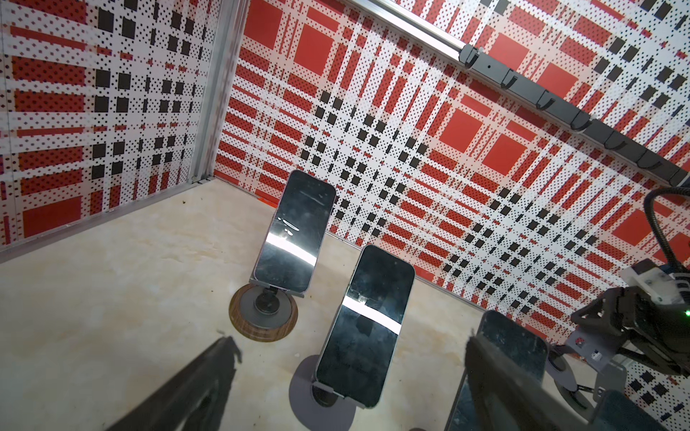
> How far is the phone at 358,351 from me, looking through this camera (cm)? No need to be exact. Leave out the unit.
25
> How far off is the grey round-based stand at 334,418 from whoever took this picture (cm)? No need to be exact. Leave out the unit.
27
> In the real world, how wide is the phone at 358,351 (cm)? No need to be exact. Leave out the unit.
7
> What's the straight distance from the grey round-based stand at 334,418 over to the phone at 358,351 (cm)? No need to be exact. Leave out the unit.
9
